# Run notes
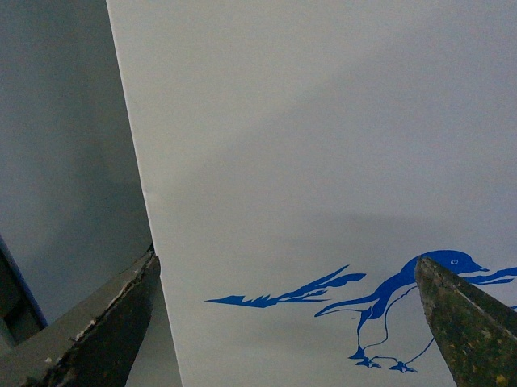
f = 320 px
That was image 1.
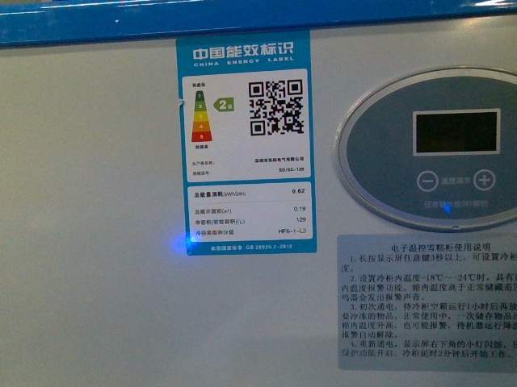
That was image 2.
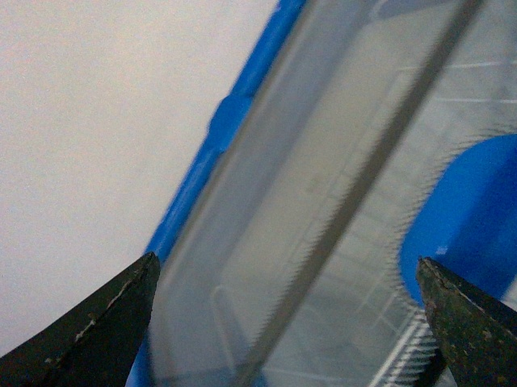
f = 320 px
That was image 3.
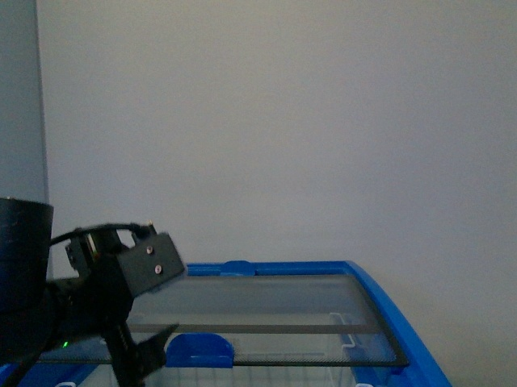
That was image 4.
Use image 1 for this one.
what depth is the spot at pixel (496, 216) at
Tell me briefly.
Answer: Depth: 7 inches.
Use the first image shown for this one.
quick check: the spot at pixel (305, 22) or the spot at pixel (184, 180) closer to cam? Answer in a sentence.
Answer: The spot at pixel (305, 22) is closer.
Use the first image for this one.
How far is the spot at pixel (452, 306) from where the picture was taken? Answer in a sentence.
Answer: It's about 3 inches away.
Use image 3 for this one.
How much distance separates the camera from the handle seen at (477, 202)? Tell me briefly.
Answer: Looks like 4 inches.
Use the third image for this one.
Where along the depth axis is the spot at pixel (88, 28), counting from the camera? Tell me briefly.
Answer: Depth: 15 inches.
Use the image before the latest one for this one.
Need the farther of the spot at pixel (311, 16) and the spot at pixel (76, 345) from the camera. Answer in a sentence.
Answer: The spot at pixel (311, 16) is more distant.
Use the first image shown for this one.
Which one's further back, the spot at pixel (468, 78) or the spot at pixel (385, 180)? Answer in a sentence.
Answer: The spot at pixel (385, 180) lies farther out.
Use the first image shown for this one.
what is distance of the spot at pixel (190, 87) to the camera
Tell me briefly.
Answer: Roughly 7 inches.
